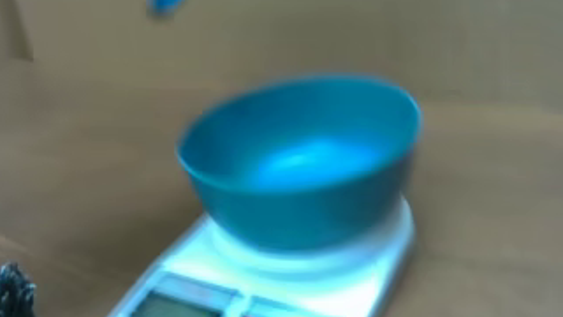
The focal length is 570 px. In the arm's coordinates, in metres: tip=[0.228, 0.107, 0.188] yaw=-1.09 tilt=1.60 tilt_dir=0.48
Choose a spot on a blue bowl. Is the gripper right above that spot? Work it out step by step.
Blue bowl: pixel (298, 154)
Where the gripper would land: below the picture
Offset right in the picture ≈ -0.031 m
Offset up in the picture ≈ 0.341 m
Picture right, in the arm's axes = (cos(yaw), sin(yaw)) = (cos(-1.09), sin(-1.09)) = (0.462, -0.887)
Picture up, in the arm's axes = (-sin(yaw), cos(yaw)) = (0.887, 0.462)
Move = offset right * picture right + offset up * picture up = -0.031 * (0.462, -0.887) + 0.341 * (0.887, 0.462) = (0.288, 0.185) m
New position = tip + move = (0.228, 0.107) + (0.288, 0.185) = (0.516, 0.292) m
Length of the move = sqrt(0.288^2 + 0.185^2) = 0.342 m
Lined up (within 0.02 m)? 0.342 >= 0.02, so no
